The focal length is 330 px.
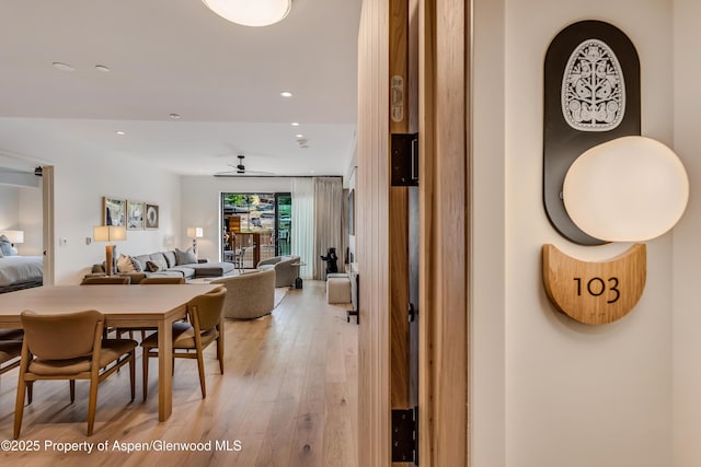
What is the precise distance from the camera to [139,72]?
2.55 metres

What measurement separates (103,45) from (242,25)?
3.31 ft

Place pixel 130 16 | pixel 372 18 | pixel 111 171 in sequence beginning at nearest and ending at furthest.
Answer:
1. pixel 372 18
2. pixel 130 16
3. pixel 111 171

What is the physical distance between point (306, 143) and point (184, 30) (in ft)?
11.8

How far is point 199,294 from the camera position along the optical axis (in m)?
2.72

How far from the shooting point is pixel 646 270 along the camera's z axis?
2.12 ft

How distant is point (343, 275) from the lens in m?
6.61

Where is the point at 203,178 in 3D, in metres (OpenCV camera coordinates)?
(-3.96, -1.47, 8.93)

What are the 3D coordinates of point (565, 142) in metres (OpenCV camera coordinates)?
(0.41, -0.17, 0.63)

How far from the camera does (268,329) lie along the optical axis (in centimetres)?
431

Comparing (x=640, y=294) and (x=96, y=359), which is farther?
(x=96, y=359)

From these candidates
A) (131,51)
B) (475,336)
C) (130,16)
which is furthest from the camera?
(131,51)

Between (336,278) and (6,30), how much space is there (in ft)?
16.6

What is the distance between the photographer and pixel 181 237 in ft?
29.2

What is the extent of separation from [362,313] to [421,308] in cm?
80

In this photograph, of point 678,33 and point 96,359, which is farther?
point 96,359

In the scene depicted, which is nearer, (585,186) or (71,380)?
(585,186)

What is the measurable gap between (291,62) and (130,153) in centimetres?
543

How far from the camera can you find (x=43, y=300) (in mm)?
2619

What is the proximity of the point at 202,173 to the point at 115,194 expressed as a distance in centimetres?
245

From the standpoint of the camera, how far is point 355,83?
277cm

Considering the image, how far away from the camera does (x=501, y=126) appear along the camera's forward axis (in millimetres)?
568

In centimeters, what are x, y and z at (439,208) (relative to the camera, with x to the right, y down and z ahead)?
(16, -5, 59)
